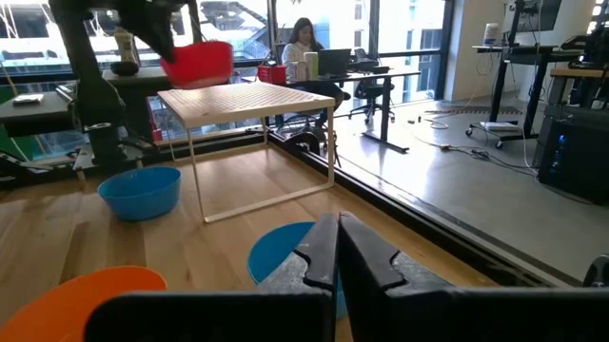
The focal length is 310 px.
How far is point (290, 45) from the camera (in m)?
3.073
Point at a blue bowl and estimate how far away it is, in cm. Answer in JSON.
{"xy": [145, 196], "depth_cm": 43.8}
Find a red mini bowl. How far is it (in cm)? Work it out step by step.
Location: (200, 69)
Edge pixels: (165, 72), (232, 58)
Size in pixels = √((232 - 165)² + (72 - 58)²) = 68 px
Real size ≈ 9.9 cm
Distance = focal length · real size / size in pixels = 310 · 9.9 / 68 = 45.1 cm
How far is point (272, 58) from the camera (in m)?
3.392
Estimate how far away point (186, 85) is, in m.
0.467
